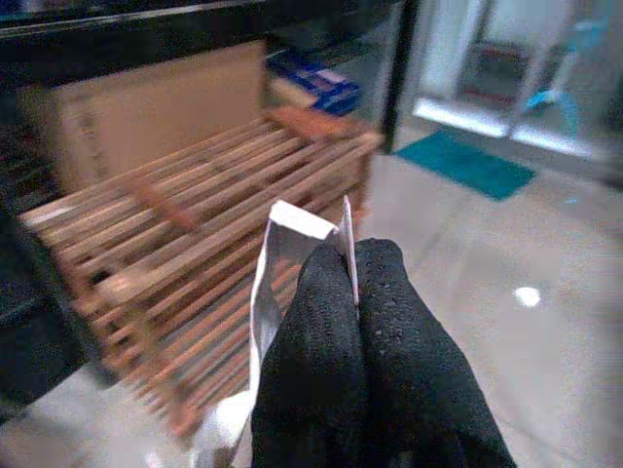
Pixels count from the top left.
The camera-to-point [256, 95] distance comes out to 36.6 in.
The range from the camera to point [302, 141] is 31.2 in.
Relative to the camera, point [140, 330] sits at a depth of 20.7 in.
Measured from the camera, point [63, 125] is 23.6 in away.
